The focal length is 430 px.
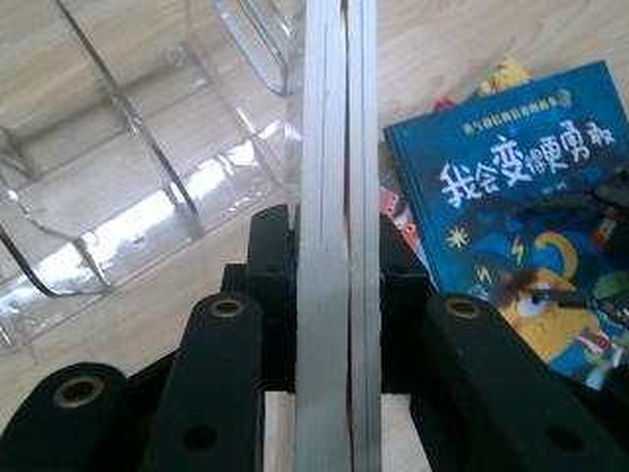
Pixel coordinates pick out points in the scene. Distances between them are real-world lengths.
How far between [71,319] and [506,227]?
34.2 cm

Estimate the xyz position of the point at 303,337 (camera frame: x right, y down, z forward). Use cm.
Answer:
(-0.2, 1.8, 7.8)

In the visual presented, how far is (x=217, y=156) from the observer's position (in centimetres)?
33.2

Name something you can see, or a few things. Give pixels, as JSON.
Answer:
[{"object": "clear rack", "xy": [56, 197]}]

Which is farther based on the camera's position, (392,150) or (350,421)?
(392,150)

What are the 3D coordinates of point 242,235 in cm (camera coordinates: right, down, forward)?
(-5.7, -0.1, 33.2)

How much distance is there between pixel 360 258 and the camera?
0.082 metres

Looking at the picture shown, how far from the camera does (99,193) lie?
0.309 metres

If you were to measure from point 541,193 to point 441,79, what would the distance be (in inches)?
5.07

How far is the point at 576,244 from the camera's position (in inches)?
14.59

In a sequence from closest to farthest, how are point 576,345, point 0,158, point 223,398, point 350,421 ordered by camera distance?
1. point 223,398
2. point 350,421
3. point 0,158
4. point 576,345

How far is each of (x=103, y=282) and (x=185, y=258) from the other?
63mm

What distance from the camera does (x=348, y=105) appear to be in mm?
86

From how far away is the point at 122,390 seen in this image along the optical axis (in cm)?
5.8

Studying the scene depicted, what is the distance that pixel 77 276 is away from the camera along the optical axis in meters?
0.300

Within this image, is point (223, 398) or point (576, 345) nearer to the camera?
point (223, 398)

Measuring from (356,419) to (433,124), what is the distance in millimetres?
310

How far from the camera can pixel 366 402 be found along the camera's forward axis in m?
0.078
